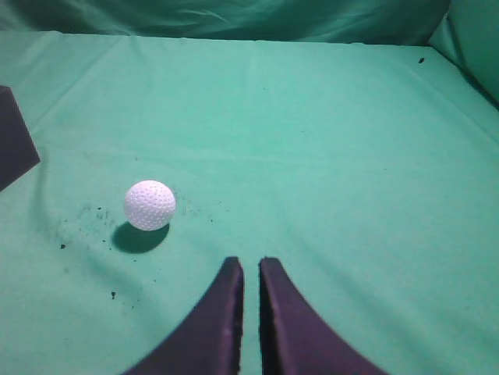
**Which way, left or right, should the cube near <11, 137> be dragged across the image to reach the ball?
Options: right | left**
right

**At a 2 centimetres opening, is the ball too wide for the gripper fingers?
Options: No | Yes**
Yes

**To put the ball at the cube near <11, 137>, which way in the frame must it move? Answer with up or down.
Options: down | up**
up

